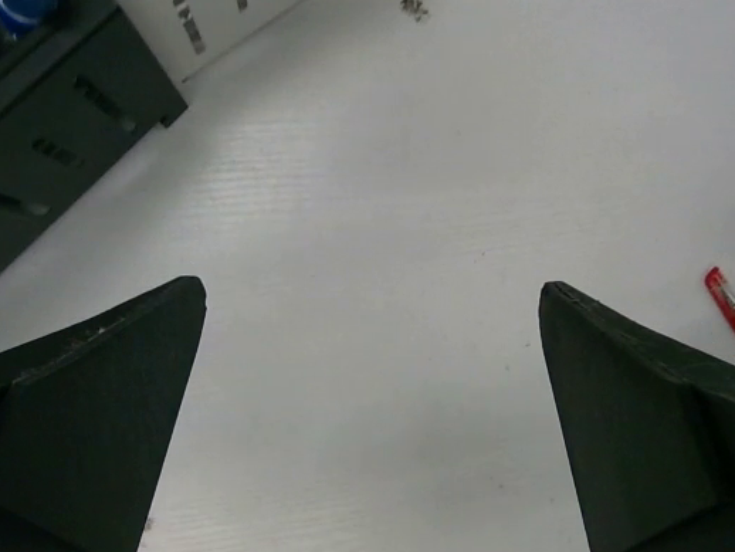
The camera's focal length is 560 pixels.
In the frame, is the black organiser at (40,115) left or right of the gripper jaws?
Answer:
left
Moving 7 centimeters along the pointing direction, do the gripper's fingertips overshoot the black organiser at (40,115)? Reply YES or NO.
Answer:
NO
